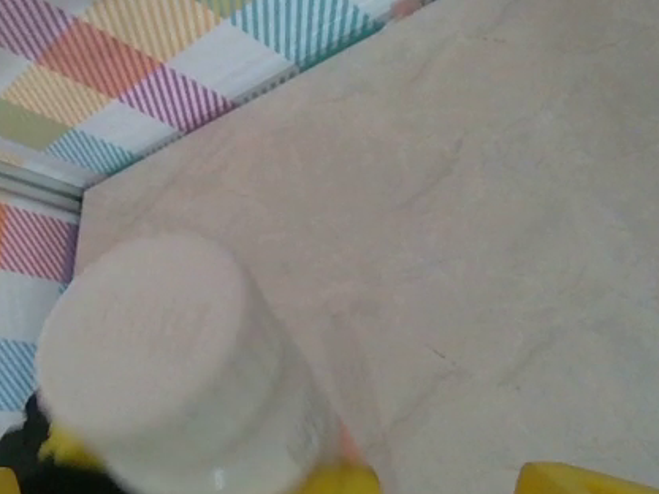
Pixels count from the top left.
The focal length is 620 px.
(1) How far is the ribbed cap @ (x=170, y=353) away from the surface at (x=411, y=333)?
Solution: 12.8 inches.
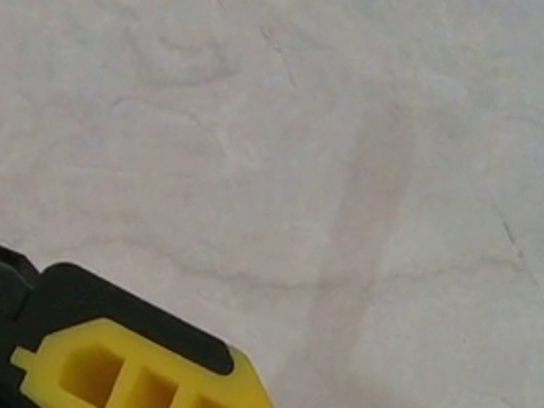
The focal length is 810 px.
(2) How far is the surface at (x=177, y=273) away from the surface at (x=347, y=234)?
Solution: 3.9 inches.
